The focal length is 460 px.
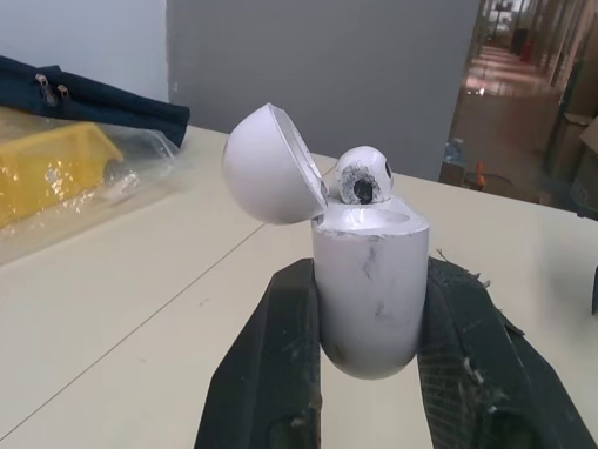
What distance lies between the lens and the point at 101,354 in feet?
0.999

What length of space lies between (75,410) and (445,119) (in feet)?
2.235

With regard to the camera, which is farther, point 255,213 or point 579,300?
point 579,300

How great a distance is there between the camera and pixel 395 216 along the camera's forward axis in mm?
77

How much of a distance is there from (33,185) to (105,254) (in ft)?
0.371

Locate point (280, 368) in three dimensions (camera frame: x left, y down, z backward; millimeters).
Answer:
(2, 20, -63)

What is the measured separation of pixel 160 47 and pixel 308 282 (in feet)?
2.883

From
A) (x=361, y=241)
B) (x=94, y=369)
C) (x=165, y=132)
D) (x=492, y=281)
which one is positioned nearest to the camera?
(x=361, y=241)

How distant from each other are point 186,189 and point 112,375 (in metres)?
0.298

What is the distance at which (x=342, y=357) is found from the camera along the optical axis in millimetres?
80

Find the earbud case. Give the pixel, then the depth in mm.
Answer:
[369, 305], 75 mm

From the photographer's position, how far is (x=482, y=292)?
0.243ft

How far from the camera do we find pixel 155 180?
0.540 m

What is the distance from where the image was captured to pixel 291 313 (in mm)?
72

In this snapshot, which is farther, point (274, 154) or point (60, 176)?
point (60, 176)

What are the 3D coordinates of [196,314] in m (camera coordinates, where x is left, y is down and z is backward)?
(0.075, 0.067, -0.347)

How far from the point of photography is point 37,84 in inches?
20.48

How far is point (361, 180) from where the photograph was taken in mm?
79
